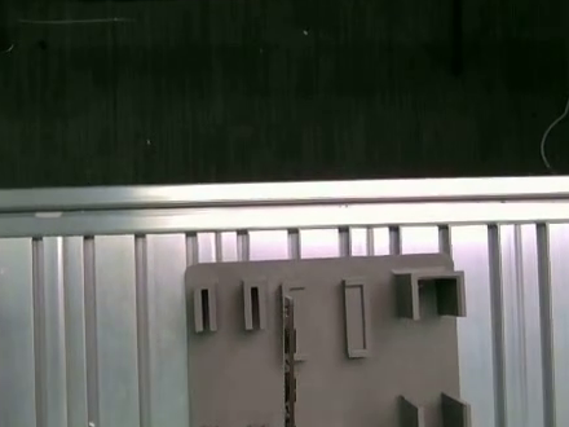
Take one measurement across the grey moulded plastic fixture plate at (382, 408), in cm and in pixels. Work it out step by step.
Actual span ≈ 20.5 cm
Edge pixels: (191, 403), (458, 392)
Span in pixels = √((458 − 191)² + (403 − 392)²) = 267 px
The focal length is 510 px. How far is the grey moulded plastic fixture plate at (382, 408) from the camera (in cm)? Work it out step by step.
Depth = focal length × actual span / span in pixels = 510 × 20.5 / 267 = 39.2 cm
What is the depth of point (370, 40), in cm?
122.7
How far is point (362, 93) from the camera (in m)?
1.222
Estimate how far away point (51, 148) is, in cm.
119.1
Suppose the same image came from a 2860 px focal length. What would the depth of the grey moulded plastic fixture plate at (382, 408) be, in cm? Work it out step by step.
Depth = focal length × actual span / span in pixels = 2860 × 20.5 / 267 = 219.6 cm
